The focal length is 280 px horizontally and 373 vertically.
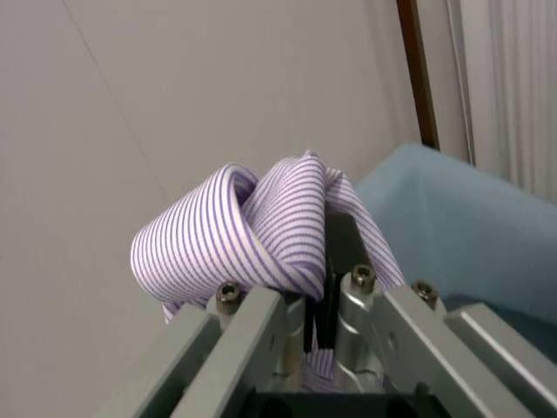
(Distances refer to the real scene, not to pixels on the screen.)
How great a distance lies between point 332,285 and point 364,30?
2.991ft

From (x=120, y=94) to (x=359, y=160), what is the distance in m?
0.680

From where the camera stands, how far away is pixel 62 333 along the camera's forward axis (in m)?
0.541

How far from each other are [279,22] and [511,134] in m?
0.944

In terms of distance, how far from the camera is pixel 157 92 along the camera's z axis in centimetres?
58.0

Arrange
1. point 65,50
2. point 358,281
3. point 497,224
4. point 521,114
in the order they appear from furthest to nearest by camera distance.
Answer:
point 521,114
point 497,224
point 65,50
point 358,281

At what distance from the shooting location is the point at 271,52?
2.315 feet

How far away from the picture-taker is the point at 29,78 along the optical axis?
0.473 metres

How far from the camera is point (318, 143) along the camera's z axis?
2.674 ft

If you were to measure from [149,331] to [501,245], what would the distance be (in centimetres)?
86.8

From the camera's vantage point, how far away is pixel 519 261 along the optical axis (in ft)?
2.259

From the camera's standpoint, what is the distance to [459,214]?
0.762 metres

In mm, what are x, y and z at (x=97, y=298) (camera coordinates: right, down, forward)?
(-367, 134, 566)

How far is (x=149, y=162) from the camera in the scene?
588 millimetres

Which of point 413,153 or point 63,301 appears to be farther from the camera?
point 413,153

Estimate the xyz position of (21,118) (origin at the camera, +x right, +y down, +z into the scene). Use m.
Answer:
(-0.439, -0.117, 0.474)

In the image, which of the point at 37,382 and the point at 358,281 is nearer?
the point at 358,281

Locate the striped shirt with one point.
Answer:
[260, 227]
